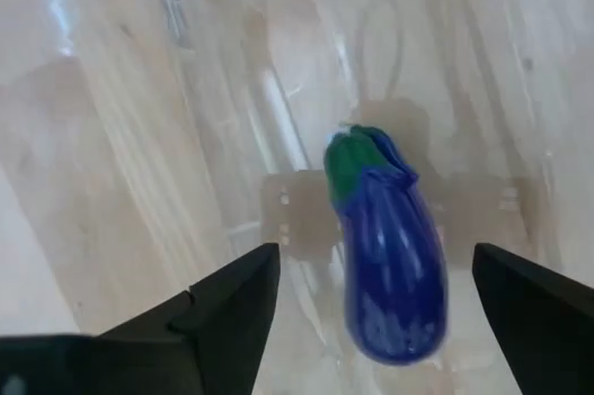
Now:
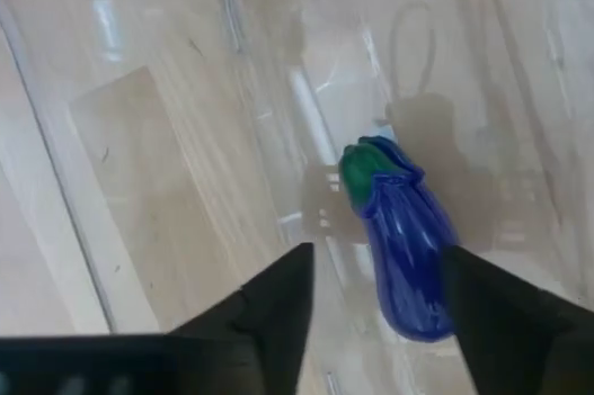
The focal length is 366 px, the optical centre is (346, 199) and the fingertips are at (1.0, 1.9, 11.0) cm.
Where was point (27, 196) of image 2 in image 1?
out of view
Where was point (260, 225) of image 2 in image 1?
[209, 237]
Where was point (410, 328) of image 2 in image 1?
[380, 350]
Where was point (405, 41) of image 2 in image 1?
[373, 40]
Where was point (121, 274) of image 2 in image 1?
[42, 291]
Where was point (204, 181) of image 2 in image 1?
[143, 189]
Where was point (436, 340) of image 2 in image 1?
[408, 363]
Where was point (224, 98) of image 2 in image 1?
[162, 90]
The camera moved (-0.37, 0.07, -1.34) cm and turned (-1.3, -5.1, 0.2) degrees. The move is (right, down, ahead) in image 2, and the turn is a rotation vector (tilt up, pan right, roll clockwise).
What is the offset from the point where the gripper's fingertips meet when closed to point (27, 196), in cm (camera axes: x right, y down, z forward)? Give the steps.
Match in image 1: out of view, so can't triangulate
Depth: about 18.1 cm
Right of the camera: about -16.0 cm
Down from the camera: about -0.1 cm
From the fingertips = (right, down, depth) - fingertips = (-16.0, -0.1, 18.1) - (1.0, 1.9, 11.0) = (-17.0, -2.0, 7.1) cm
Between the fingers? no
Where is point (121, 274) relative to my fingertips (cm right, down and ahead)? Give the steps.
Match in image 1: (42, 291)
Lens distortion: small
Without the rotation = (42, 291) rotated by (1.3, 5.1, -0.2) degrees = (95, 277)
Parallax in x = 95 - 121 = -26 px
Pixels from centre = 95 - 346 = -251 px
Depth = (focal length * move right - pixels from centre * move ahead) / parallax = (366 * (-0.37) - (-251) * (-1.34)) / (-26) = (-135.42 - 336.34) / (-26) = -471.76 / (-26) = 18.1 cm
Right of the camera: about -11.3 cm
Down from the camera: about 3.8 cm
From the fingertips = (right, down, depth) - fingertips = (-11.3, 3.8, 18.1) - (1.0, 1.9, 11.0) = (-12.3, 1.9, 7.1) cm
Between the fingers? no
